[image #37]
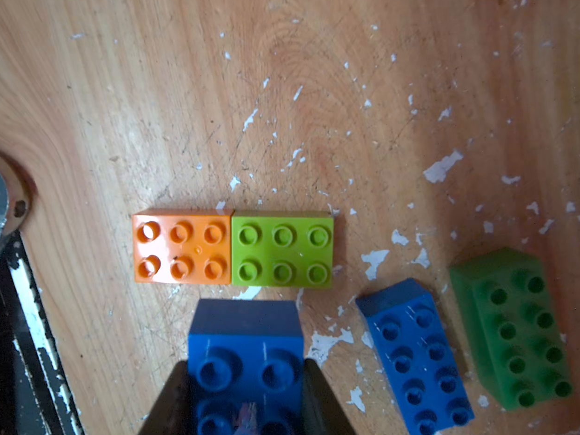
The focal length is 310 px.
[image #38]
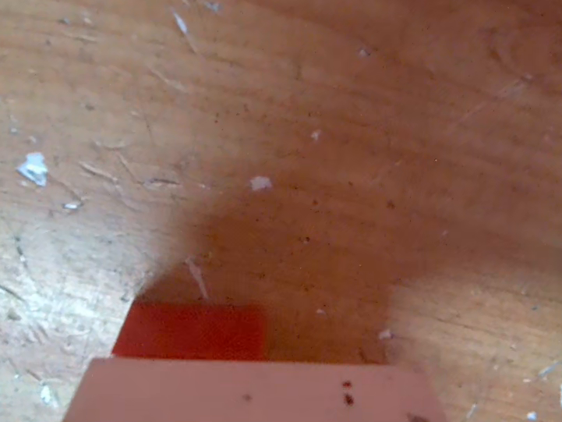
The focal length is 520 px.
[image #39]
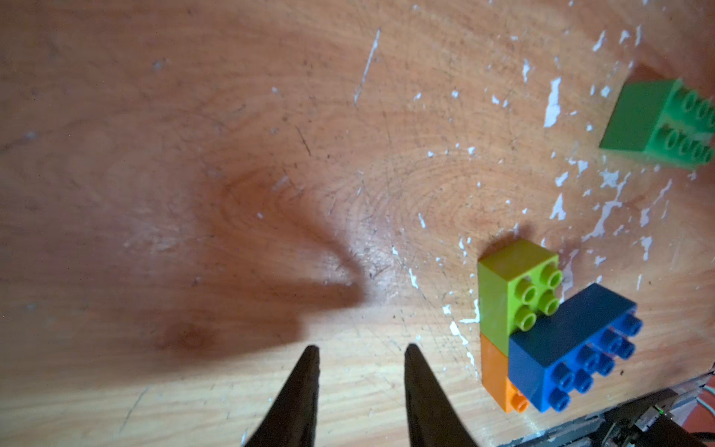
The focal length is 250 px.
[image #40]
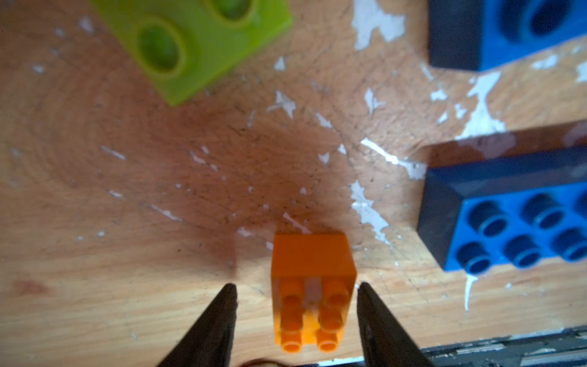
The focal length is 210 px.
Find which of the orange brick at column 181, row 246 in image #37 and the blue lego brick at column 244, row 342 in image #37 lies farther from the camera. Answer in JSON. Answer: {"estimate": "orange brick"}
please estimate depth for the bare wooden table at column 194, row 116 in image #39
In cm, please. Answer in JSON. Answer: {"estimate_cm": 6.9}
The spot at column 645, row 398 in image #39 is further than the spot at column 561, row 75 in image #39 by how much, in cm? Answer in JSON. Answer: {"estimate_cm": 23.2}
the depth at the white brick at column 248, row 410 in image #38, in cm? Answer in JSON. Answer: {"estimate_cm": 8.3}
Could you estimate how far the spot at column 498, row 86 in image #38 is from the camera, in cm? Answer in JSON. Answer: {"estimate_cm": 11.6}
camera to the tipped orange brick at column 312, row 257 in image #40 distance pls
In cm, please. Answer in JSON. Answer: {"estimate_cm": 8.1}
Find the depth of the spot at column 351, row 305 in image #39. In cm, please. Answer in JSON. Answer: {"estimate_cm": 10.9}
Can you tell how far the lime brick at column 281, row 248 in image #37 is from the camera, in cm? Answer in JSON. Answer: {"estimate_cm": 15.1}
